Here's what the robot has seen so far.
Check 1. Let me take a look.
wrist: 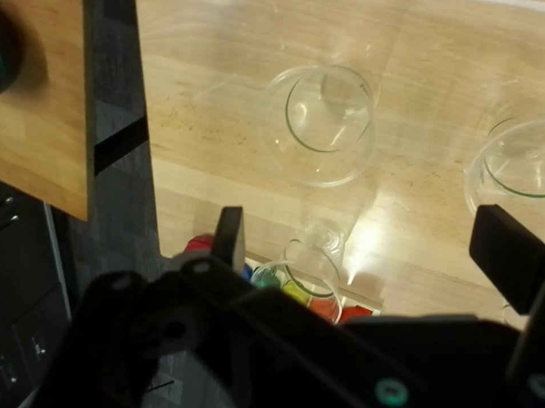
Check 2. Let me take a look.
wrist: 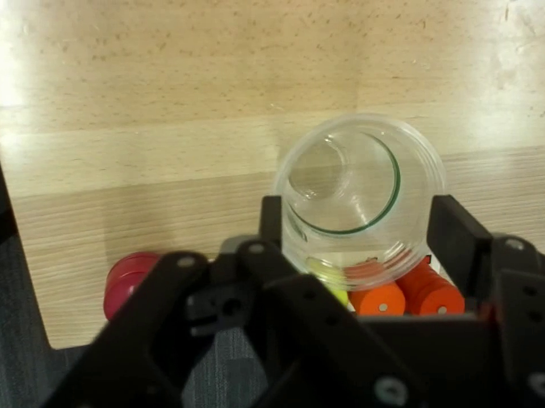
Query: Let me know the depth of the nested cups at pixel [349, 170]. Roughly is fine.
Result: 327 millimeters.
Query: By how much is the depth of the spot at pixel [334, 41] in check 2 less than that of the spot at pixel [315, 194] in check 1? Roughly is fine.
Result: 167 millimeters.
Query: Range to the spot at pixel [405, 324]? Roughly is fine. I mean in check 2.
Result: 92 millimeters.
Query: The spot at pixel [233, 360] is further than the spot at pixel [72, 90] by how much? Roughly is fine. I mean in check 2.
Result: 1092 millimeters.
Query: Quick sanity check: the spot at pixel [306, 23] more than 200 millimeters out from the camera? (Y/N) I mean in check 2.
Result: Y.
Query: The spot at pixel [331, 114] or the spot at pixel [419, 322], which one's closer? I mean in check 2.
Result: The spot at pixel [419, 322].
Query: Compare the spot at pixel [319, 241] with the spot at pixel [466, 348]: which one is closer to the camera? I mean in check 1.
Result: The spot at pixel [466, 348].
